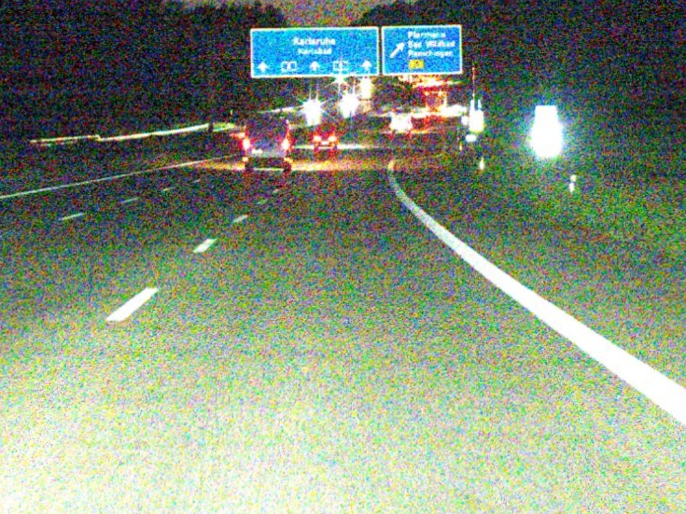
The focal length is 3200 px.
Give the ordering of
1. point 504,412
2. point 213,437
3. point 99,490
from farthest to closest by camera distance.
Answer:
point 504,412 > point 213,437 > point 99,490

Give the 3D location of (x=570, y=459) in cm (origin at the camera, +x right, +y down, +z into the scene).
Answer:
(117, 103, 1645)

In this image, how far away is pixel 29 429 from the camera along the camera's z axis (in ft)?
58.1

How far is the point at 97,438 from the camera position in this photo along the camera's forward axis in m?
17.0

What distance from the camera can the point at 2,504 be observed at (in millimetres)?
13923

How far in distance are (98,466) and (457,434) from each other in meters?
2.83

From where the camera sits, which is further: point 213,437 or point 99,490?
point 213,437

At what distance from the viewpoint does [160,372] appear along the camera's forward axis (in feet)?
73.4

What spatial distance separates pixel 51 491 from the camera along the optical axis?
47.5 feet

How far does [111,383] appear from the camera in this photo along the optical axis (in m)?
21.3

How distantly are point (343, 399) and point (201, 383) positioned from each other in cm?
182

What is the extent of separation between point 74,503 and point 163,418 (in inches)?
177

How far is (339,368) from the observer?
75.3 feet

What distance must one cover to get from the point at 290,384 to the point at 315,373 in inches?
45.9

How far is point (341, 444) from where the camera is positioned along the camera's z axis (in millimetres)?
17028

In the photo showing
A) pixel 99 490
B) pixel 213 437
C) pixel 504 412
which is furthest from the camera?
pixel 504 412

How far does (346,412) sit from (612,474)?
353cm

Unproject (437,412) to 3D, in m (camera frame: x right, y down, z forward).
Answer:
(0.56, 0.92, 19.02)

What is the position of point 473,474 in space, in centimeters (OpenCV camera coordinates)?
(63, 104, 1553)

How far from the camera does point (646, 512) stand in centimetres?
1407

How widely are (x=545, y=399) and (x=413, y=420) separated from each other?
1.74 metres
